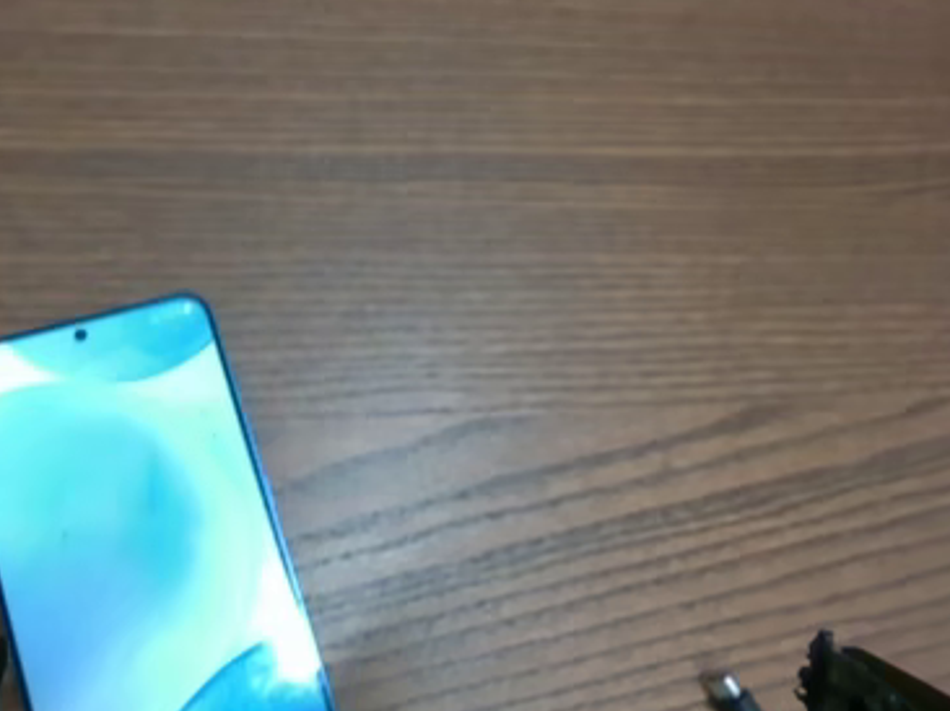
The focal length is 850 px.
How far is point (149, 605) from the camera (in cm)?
22.6
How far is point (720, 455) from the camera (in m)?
0.283
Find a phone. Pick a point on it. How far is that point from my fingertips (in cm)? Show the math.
Where the fingertips would meet: at (401, 682), depth ≈ 9.5 cm
Phone: at (167, 657), depth ≈ 22.4 cm
Forward = object depth - fingertip depth = 22.4 - 9.5 = 12.9 cm
Right of the fingertips ≈ -6.3 cm
Down from the fingertips ≈ 3.9 cm
Straight-line distance = √(forward² + right² + down²) = √(12.9² + (-6.3)² + 3.9²) = 14.9 cm
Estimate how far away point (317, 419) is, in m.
0.258
